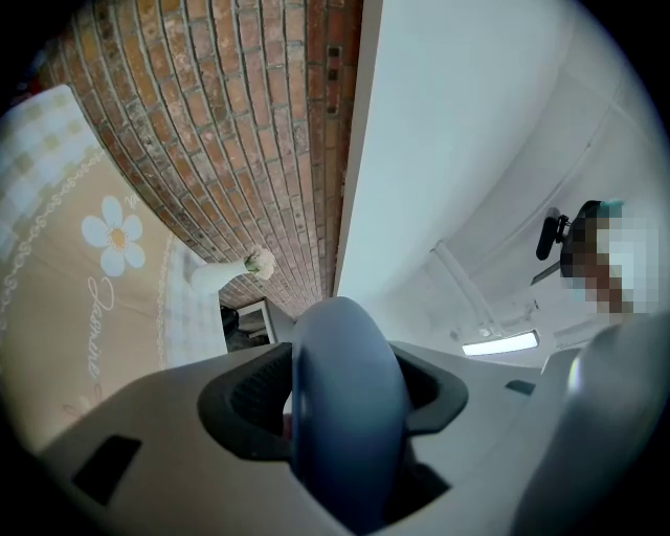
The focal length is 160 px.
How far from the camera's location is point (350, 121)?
18.71 inches

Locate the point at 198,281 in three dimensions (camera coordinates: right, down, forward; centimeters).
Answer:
(-46.2, 4.8, 43.5)

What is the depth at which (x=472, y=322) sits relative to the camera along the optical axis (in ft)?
7.165

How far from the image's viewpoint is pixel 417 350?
0.085m

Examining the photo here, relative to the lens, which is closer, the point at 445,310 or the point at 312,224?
the point at 312,224

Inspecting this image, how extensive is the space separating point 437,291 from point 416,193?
281.3 centimetres

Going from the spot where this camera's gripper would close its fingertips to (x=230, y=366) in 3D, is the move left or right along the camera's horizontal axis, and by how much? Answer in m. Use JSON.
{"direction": "left", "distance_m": 0.062}

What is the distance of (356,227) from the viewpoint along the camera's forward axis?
2.806 ft

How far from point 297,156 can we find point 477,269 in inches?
113.07

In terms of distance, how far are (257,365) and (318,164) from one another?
0.715 m

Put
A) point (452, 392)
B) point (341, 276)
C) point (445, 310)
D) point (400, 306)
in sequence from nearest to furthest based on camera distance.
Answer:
1. point (452, 392)
2. point (341, 276)
3. point (445, 310)
4. point (400, 306)

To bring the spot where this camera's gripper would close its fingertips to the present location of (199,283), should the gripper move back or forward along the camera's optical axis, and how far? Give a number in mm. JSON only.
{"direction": "forward", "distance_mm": 326}

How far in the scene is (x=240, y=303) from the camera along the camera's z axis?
4.216ft

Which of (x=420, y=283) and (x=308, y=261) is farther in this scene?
(x=420, y=283)

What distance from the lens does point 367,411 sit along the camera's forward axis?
2.38 inches

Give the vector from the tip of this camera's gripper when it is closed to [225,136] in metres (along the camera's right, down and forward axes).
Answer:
(-0.354, -0.466, 0.243)

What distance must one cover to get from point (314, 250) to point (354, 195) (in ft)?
1.888

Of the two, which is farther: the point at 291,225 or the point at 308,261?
the point at 308,261

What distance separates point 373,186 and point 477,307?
2.608m

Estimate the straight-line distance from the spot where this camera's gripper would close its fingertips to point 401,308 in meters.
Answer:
4.222

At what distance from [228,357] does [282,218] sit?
774 millimetres

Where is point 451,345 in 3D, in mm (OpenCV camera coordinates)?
(2513, 1714, 2756)

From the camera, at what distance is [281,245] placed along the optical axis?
92.4cm

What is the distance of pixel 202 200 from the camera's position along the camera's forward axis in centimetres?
48.1

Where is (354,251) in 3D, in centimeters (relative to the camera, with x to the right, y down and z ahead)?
(13.3, -10.6, 109.6)

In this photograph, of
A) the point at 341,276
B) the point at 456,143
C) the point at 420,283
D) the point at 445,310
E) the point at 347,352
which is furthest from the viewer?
the point at 420,283

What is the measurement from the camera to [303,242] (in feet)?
3.278
